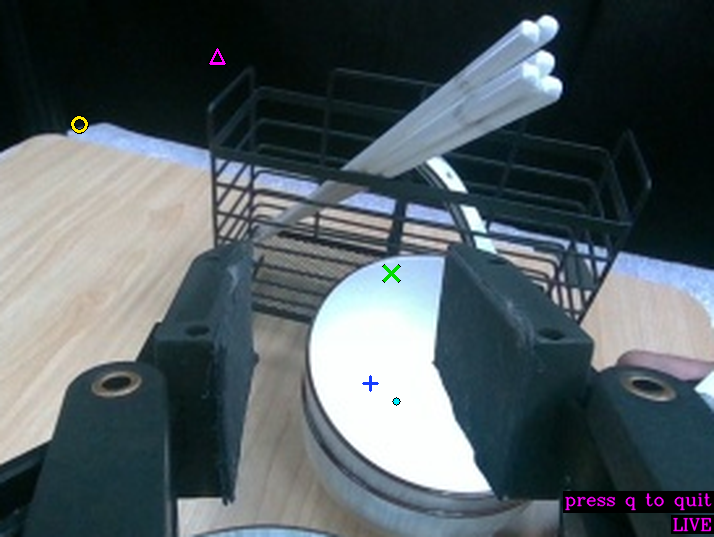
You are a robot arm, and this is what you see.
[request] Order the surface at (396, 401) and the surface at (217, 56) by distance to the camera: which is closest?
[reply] The surface at (396, 401)
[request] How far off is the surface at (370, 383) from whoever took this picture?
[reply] 23.0 cm
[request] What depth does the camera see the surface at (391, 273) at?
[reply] 26.9 cm
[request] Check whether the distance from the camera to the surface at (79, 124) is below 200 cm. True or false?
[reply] True
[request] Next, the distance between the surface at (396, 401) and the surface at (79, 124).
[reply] 150.3 cm
